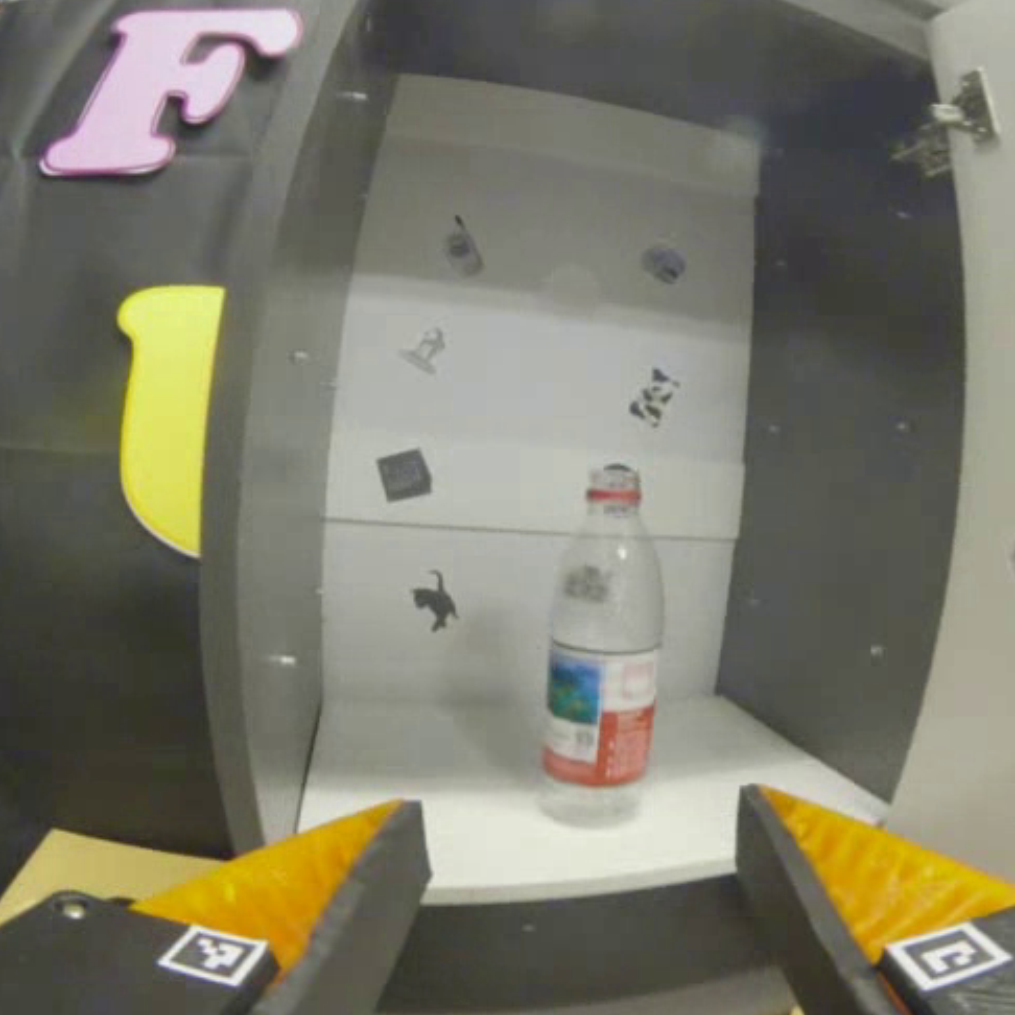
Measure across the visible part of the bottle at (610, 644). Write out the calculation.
Actual size: about 5.7 cm
Edges: (550, 641), (659, 647)
Size in pixels = sqrt((659 - 550)^2 + (647 - 641)^2) = 109 px
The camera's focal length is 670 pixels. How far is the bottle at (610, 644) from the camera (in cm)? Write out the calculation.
Distance from the camera = focal length * actual size / size in pixels = 670 * 5.7 / 109 = 35.0 cm
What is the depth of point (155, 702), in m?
0.572
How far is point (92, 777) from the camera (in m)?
0.542
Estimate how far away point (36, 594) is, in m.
0.521
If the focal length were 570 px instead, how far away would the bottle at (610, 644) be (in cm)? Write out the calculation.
Distance from the camera = focal length * actual size / size in pixels = 570 * 5.7 / 109 = 29.8 cm
